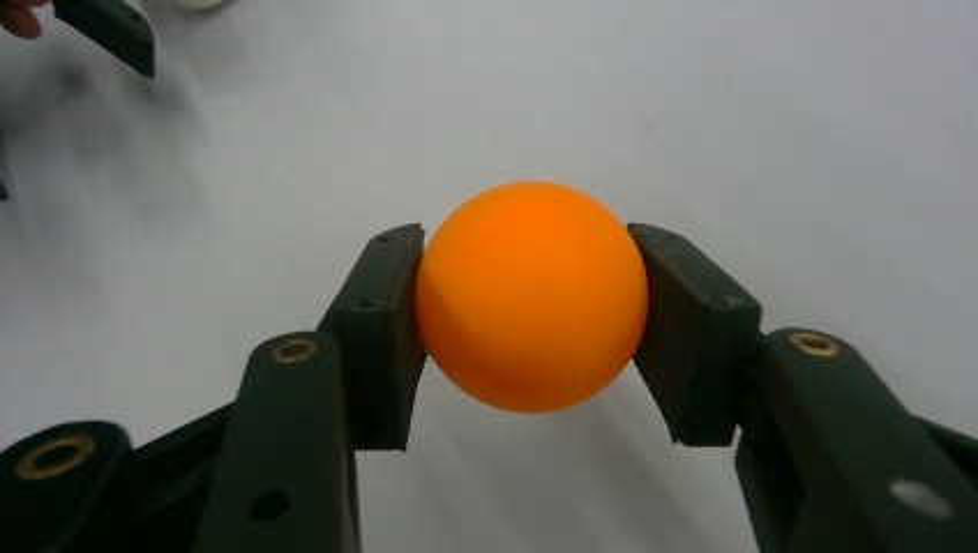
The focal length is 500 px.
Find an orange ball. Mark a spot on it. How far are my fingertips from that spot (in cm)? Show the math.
Where the fingertips would meet: at (527, 305), depth ≈ 11.2 cm
Orange ball: at (531, 293), depth ≈ 7.5 cm
Forward = object depth − fingertip depth = 7.5 − 11.2 = -3.7 cm
Right of the fingertips ≈ -0.2 cm
Down from the fingertips ≈ -0.4 cm
Total distance = √(forward² + right² + down²) = √((-3.7)² + (-0.2)² + (-0.4)²) = 3.7 cm
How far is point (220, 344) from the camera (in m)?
0.173
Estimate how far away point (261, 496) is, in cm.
4.8
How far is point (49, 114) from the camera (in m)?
0.253
